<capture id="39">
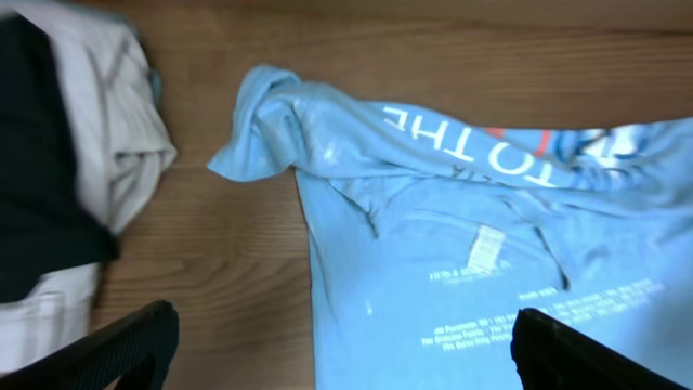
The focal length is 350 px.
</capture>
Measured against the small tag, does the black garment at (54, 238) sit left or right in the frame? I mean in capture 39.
left

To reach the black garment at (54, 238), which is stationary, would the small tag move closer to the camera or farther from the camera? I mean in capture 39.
closer

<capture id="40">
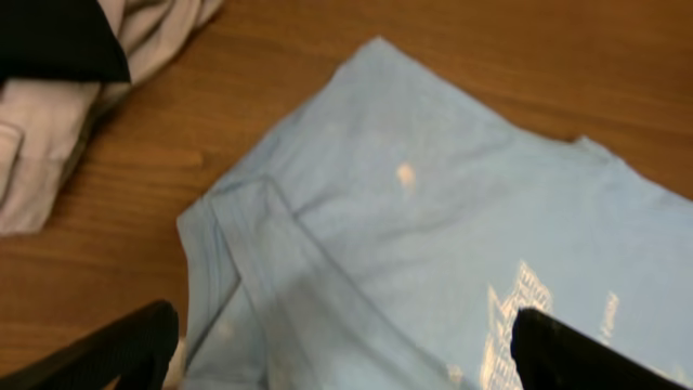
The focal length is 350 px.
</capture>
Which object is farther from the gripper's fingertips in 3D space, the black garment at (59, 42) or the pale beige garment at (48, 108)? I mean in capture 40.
the pale beige garment

